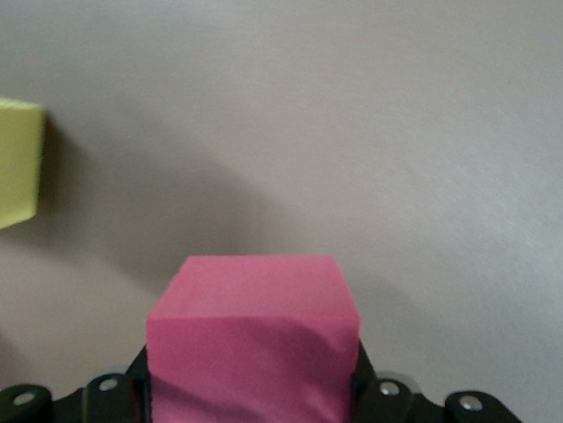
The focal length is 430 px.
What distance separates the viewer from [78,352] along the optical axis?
265mm

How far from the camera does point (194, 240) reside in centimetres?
24.6

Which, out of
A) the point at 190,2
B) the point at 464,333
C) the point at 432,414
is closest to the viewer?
the point at 432,414

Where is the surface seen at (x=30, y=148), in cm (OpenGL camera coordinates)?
(-13.4, 3.4, -22.9)

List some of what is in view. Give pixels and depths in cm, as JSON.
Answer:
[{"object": "red block", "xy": [252, 358], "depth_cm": 11.9}]

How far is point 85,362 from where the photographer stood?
10.48 inches

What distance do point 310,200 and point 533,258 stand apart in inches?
5.06

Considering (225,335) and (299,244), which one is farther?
(299,244)

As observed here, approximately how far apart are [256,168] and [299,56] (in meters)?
0.06

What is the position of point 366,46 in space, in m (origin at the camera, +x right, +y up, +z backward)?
(0.044, 0.085, -0.218)

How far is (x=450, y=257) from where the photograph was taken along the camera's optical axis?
24.1 centimetres

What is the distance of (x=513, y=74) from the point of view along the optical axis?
8.57 inches

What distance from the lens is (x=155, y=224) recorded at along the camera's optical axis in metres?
0.24

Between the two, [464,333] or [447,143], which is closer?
[447,143]

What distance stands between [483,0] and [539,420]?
242 millimetres

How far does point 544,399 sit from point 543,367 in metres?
0.02

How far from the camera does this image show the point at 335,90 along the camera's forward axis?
0.22 m

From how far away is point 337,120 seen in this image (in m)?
0.23
